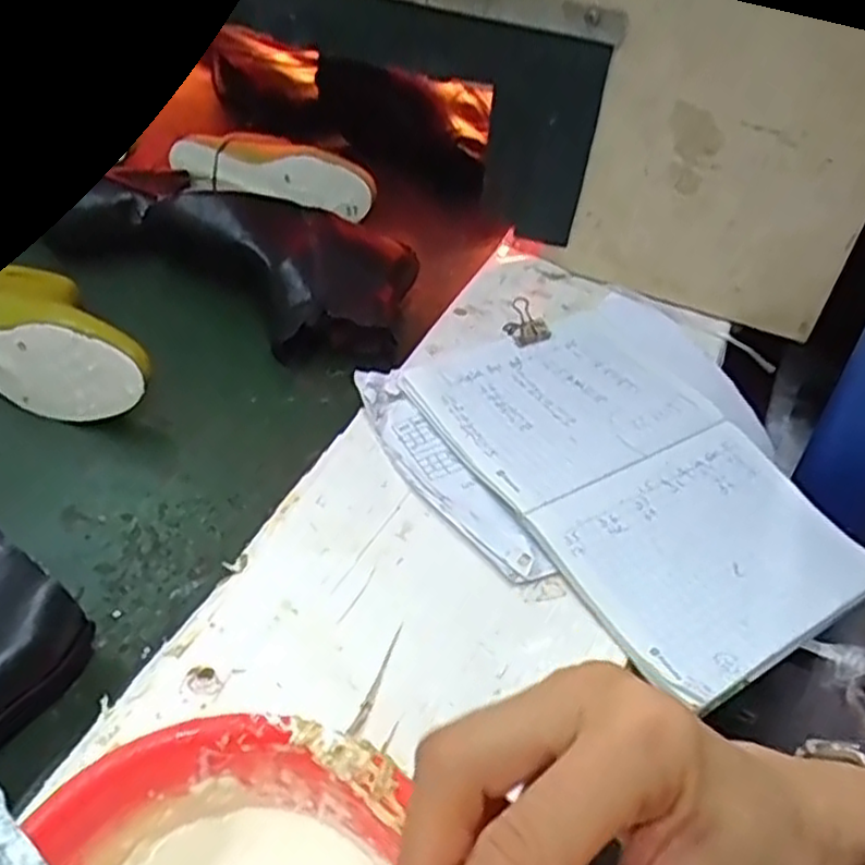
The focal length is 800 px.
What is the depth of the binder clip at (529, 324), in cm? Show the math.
Endpoints: (514, 298), (546, 340)
Real span ≈ 4.4 cm
Span in the image = √((546 − 514)² + (340 − 298)²) = 53 px
Distance from the camera = focal length × real span / span in the image = 800 × 4.4 / 53 = 66.4 cm
